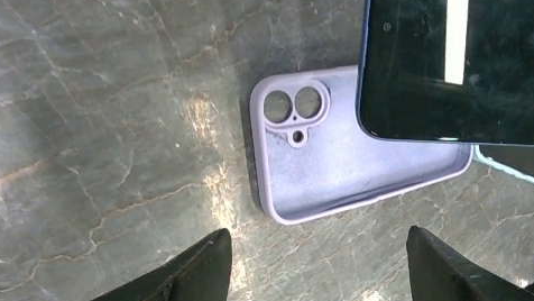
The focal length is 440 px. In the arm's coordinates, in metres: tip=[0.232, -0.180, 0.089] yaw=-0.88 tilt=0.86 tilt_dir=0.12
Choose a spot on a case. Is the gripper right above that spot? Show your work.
Case: pixel (319, 166)
Going straight down, the gripper lands at: (231, 196)
Error right in the picture ≈ 0.052 m
Error up in the picture ≈ 0.011 m
Picture right, in the arm's axes = (cos(yaw), sin(yaw)) = (cos(-0.88), sin(-0.88)) = (0.637, -0.771)
Picture up, in the arm's axes = (-sin(yaw), cos(yaw)) = (0.771, 0.637)
Move = error right · picture right + error up · picture up = 0.052 · (0.637, -0.771) + 0.011 · (0.771, 0.637) = (0.042, -0.033) m
Target = tip + move = (0.232, -0.180) + (0.042, -0.033) = (0.274, -0.213) m
Distance to move = √(0.042² + (-0.033)²) = 0.053 m
Lined up (within 0.02 m)? 0.053 ≥ 0.02, so no
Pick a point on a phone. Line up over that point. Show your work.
Phone: pixel (513, 43)
Going straight down, the gripper lands at: (231, 196)
Error right in the picture ≈ 0.068 m
Error up in the picture ≈ 0.066 m
Picture right, in the arm's axes = (cos(yaw), sin(yaw)) = (cos(-0.88), sin(-0.88)) = (0.637, -0.771)
Picture up, in the arm's axes = (-sin(yaw), cos(yaw)) = (0.771, 0.637)
Move = error right · picture right + error up · picture up = 0.068 · (0.637, -0.771) + 0.066 · (0.771, 0.637) = (0.094, -0.010) m
Target = tip + move = (0.232, -0.180) + (0.094, -0.010) = (0.326, -0.190) m
Distance to move = √(0.094² + (-0.010)²) = 0.095 m
Already lined up (within 0.02 m)? 0.095 ≥ 0.02, so no
